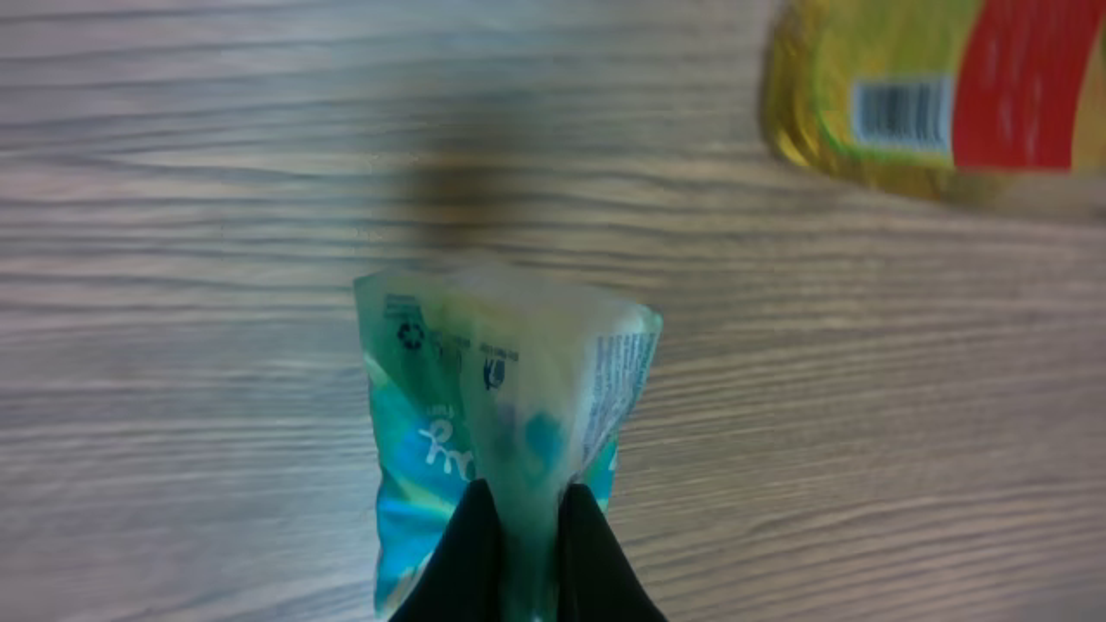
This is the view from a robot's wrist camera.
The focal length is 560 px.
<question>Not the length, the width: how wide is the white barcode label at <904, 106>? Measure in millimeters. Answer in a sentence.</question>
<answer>The true width of the white barcode label at <904, 106> is 15 millimeters.</answer>
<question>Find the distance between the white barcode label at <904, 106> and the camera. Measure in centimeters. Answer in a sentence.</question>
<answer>The distance between the lens and the white barcode label at <904, 106> is 12.7 centimeters.</answer>
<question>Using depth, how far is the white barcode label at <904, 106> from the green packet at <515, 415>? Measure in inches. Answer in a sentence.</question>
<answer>Measured in 3D, the distance from the white barcode label at <904, 106> to the green packet at <515, 415> is 4.5 inches.</answer>
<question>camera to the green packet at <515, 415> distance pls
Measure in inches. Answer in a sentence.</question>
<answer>The green packet at <515, 415> lies at roughly 3.3 inches from the camera.</answer>
